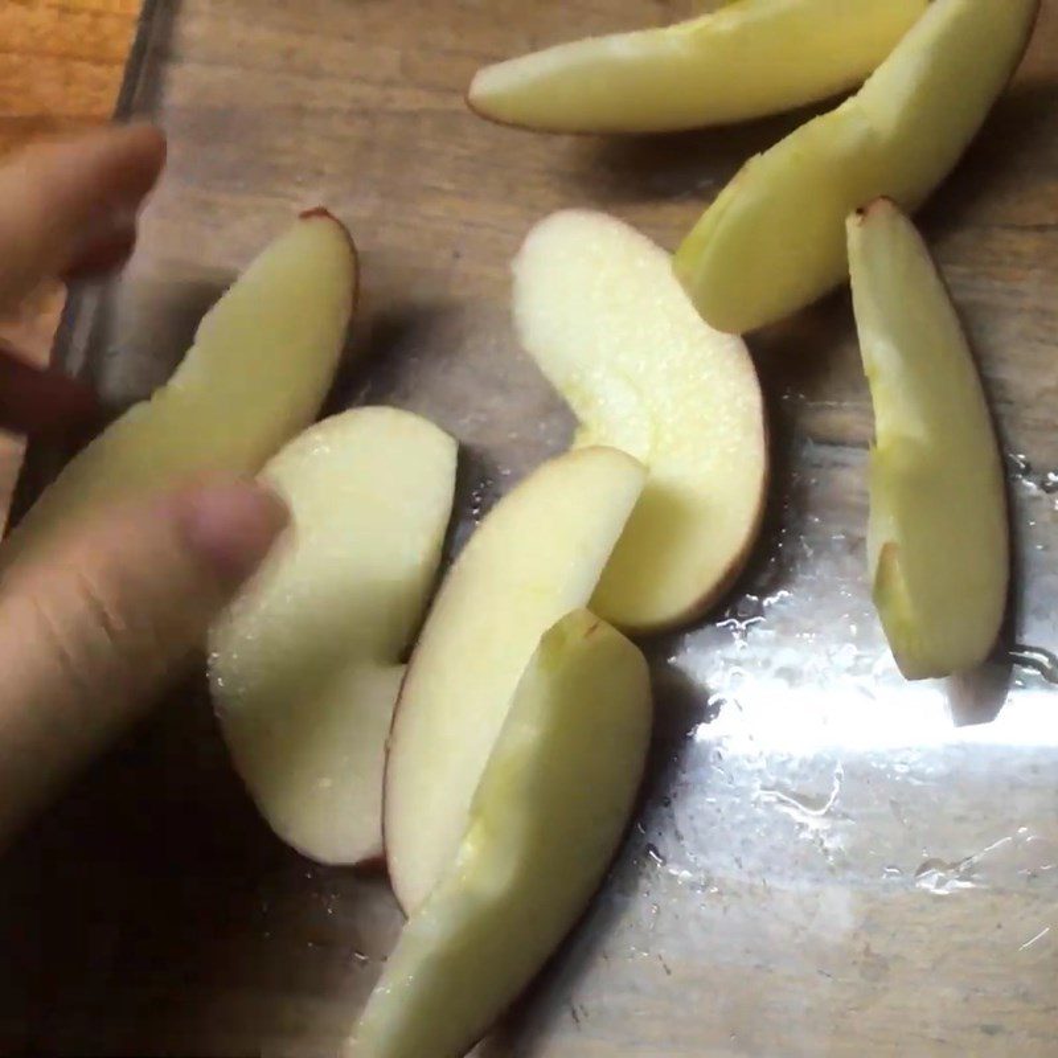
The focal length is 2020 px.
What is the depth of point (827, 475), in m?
0.32
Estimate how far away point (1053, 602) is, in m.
0.30
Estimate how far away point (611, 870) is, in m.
0.30
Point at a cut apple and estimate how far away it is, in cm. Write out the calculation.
Location: (927, 458)
Edge pixels: (892, 204), (955, 668)
Apparent size = √((955 - 892)² + (668 - 204)²) = 468 px
True size ≈ 6.8 cm
Depth = focal length × true size / apparent size = 2020 × 6.8 / 468 = 29.4 cm
